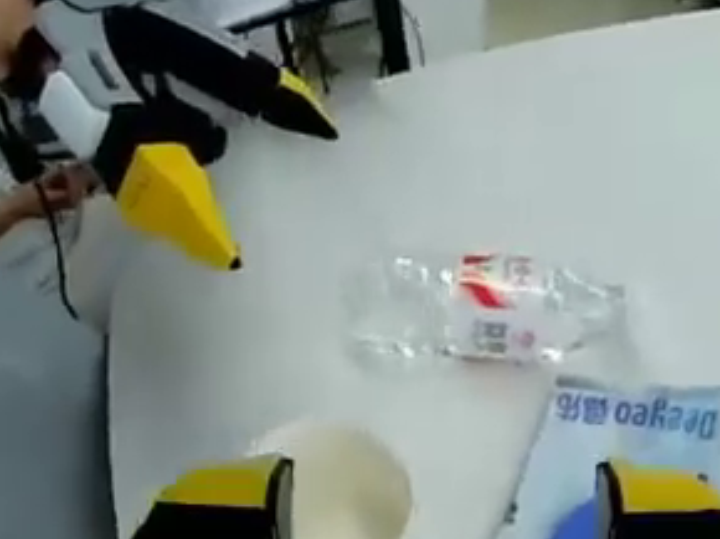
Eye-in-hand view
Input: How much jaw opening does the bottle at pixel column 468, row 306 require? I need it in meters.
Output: approximately 0.060 m
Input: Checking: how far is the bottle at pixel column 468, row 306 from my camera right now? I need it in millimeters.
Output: approximately 279 mm
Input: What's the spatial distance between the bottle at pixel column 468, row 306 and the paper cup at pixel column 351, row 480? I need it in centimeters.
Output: approximately 11.7 cm
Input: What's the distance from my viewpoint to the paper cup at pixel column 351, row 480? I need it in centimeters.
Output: approximately 19.3 cm
